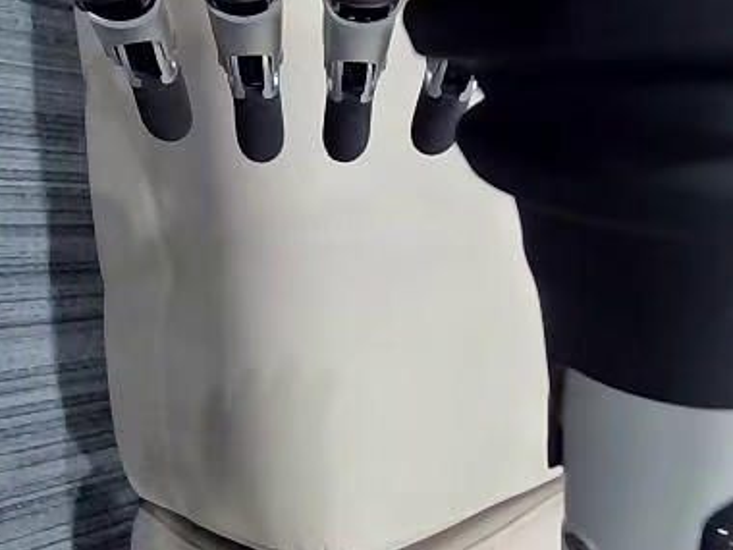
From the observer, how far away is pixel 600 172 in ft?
0.177

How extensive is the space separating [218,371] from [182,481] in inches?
4.25

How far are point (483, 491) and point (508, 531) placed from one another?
0.032 m

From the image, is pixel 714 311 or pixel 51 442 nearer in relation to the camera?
pixel 714 311

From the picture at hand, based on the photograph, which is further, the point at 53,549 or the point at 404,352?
the point at 53,549

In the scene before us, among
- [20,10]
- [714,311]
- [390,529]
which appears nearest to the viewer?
[714,311]

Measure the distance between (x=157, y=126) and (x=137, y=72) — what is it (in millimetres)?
26

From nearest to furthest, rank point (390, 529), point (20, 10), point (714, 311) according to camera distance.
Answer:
point (714, 311) → point (390, 529) → point (20, 10)

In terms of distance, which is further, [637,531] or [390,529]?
[390,529]

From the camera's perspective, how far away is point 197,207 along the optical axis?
357 millimetres

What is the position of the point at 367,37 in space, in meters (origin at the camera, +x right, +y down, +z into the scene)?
(0.000, -0.057, 0.137)

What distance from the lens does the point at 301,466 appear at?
333 mm

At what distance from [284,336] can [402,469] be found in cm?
9.9

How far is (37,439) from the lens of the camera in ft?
1.836

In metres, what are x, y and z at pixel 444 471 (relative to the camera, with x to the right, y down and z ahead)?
(0.045, 0.112, 0.345)

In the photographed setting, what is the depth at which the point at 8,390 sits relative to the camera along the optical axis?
54.4 centimetres

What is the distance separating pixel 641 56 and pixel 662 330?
0.090ft

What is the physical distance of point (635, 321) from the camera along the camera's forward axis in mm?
60

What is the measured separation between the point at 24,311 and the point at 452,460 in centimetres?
42.6

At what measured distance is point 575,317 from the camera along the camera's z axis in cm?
6.6

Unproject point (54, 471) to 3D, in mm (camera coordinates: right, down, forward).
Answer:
(-293, 183, 568)

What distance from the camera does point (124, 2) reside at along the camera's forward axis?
114mm

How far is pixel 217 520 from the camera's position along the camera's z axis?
0.378m
